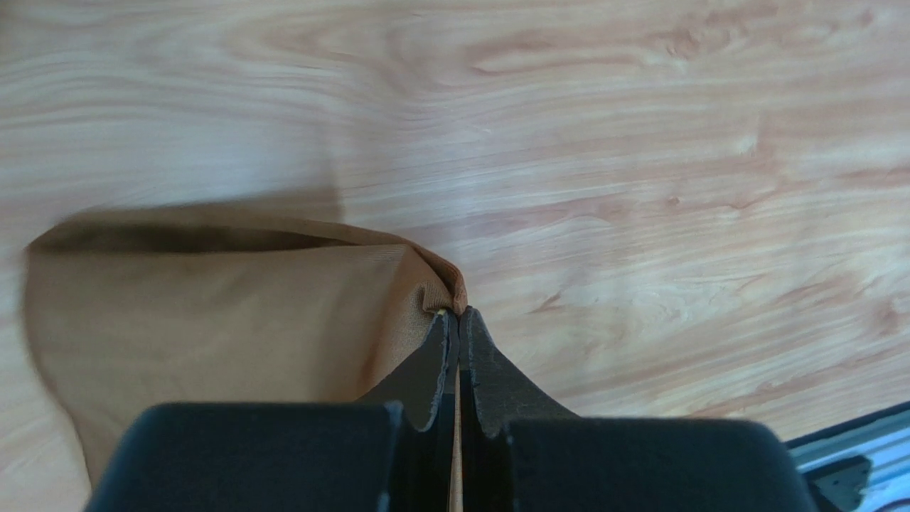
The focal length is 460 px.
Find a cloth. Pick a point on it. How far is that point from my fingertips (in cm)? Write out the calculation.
Where the fingertips would meet: pixel (459, 319), depth ≈ 14.9 cm
Cloth: pixel (200, 303), depth ≈ 24.8 cm
Forward = object depth − fingertip depth = 24.8 − 14.9 = 9.9 cm
Right of the fingertips ≈ -14.0 cm
Down from the fingertips ≈ 0.4 cm
Distance = √(forward² + right² + down²) = √(9.9² + (-14.0)² + 0.4²) = 17.2 cm
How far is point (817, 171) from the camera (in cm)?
35.3
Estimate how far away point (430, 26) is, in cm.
24.5
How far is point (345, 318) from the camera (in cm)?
26.8
